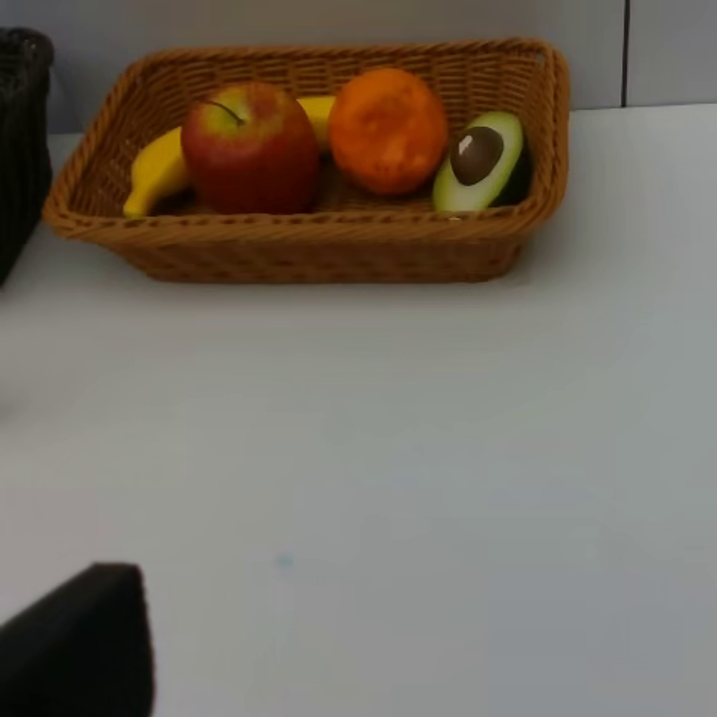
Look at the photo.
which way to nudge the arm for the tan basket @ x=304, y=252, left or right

left

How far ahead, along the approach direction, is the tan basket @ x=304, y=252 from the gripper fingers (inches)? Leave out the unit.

16.0

